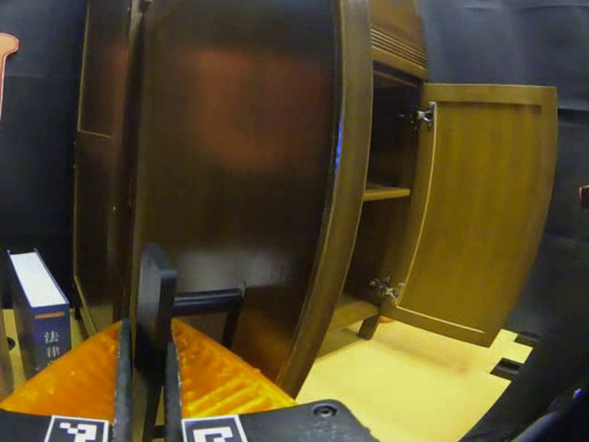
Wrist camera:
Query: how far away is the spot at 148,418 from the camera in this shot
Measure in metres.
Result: Roughly 0.126 m
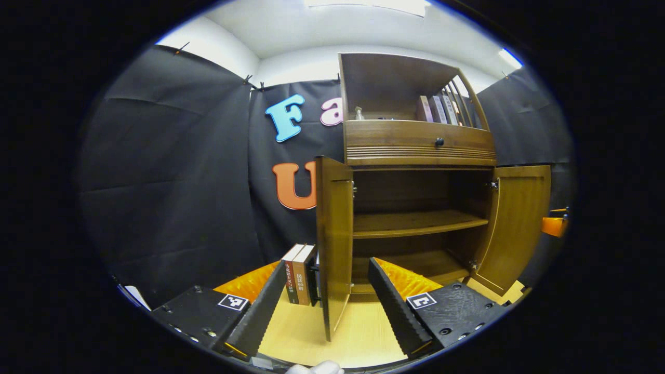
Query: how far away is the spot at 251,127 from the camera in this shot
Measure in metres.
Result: Roughly 0.867 m
